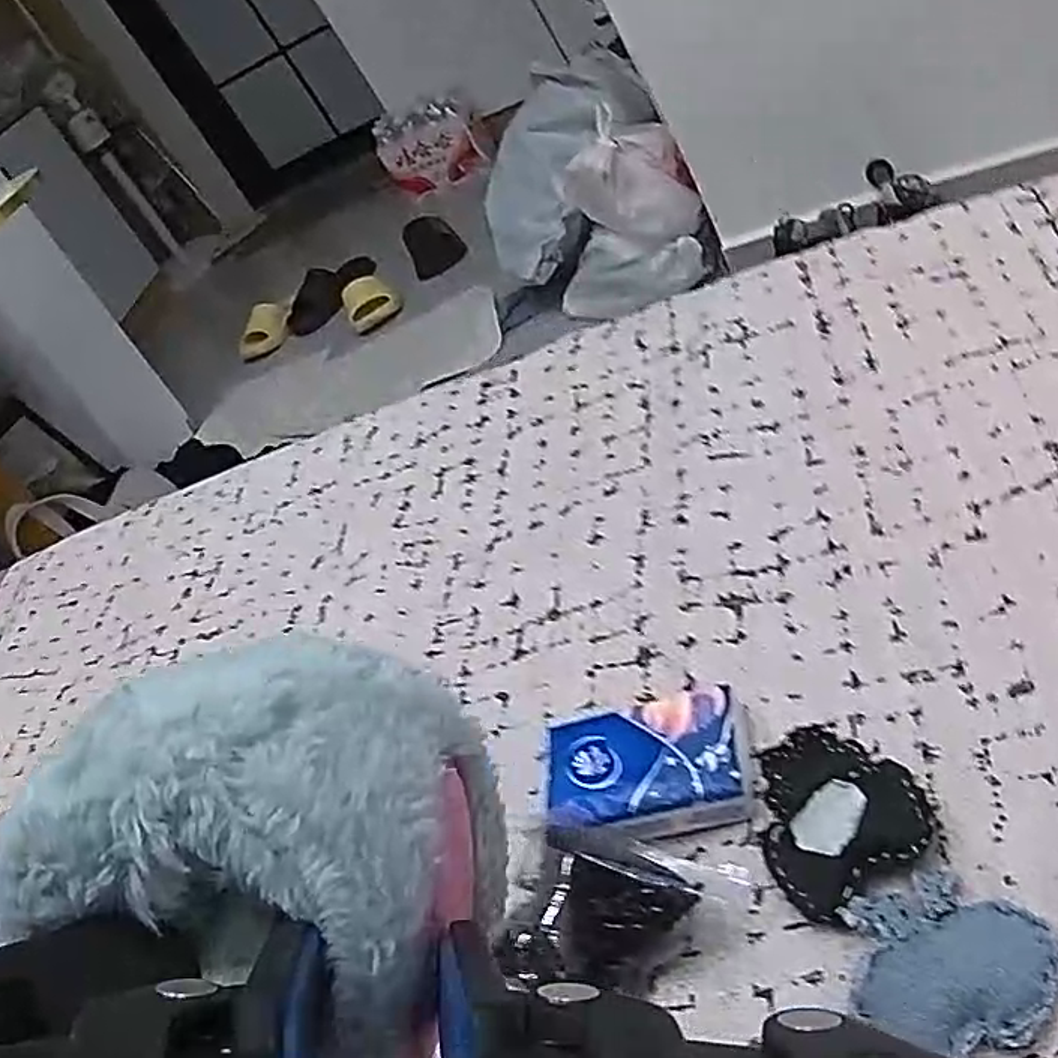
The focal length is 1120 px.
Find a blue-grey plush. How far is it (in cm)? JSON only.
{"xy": [278, 769], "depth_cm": 14.2}
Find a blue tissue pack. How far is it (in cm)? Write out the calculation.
Pixel: (653, 769)
Opposite edges: (547, 794), (746, 744)
Size in the image = sqrt((746 - 547)^2 + (794 - 744)^2) = 205 px
Physical size ≈ 7.3 cm
Depth = focal length * physical size / size in the image = 1120 * 7.3 / 205 = 39.9 cm
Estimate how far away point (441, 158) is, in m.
2.460
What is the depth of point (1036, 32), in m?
1.122
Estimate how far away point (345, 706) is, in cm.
14.9
